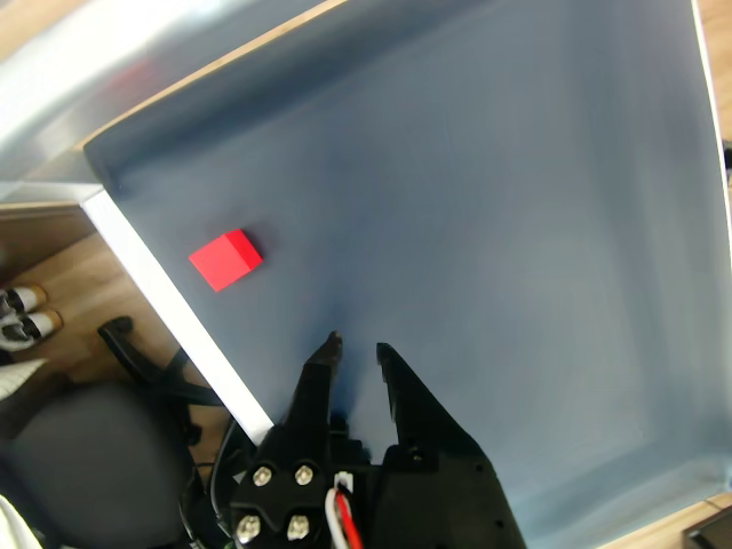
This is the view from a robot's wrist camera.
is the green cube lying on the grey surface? there's a cube on it, but it's red
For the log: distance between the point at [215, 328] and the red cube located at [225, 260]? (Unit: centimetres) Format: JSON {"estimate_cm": 5.6}
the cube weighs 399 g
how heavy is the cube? 399 g
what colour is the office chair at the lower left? black
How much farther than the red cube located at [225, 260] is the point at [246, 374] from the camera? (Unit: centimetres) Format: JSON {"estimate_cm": 3.5}
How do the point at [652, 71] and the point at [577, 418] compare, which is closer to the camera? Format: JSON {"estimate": "point at [652, 71]"}
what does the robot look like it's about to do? probably pick up the cube
